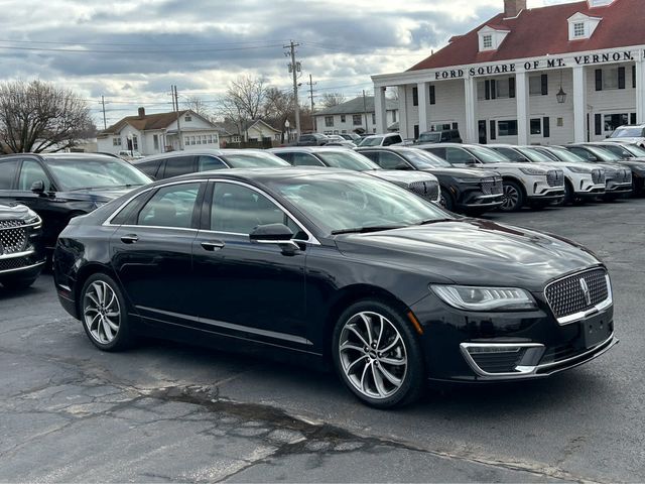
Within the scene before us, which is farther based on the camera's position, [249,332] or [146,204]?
[146,204]

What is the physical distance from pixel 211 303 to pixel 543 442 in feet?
8.79

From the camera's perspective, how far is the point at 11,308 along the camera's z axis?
933cm

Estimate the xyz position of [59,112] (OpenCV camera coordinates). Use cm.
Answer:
(-2063, -1018, 6269)

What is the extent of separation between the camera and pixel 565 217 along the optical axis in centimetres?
1730

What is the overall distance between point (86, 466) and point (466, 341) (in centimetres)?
229

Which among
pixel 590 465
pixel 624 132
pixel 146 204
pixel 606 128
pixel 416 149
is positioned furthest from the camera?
pixel 606 128

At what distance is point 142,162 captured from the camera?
15.1 m

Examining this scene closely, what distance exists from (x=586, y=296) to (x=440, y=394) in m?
1.15

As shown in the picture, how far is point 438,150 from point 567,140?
3462 centimetres

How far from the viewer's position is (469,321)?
4.71m

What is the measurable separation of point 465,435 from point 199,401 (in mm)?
1905

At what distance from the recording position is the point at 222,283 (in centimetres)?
595

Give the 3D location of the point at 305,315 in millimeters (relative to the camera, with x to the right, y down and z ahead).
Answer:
(-113, 497, 5426)

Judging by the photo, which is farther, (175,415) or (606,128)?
(606,128)

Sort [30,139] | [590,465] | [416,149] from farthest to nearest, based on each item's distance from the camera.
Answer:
1. [30,139]
2. [416,149]
3. [590,465]

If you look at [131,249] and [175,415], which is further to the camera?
[131,249]

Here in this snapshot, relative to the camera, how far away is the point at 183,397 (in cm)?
566

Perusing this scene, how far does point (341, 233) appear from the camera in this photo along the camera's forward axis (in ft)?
18.1

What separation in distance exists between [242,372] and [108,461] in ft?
5.90

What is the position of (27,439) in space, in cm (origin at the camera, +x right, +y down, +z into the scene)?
(-183, 122, 496)

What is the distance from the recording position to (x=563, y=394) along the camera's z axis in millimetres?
5277

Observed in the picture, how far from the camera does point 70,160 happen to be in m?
12.2
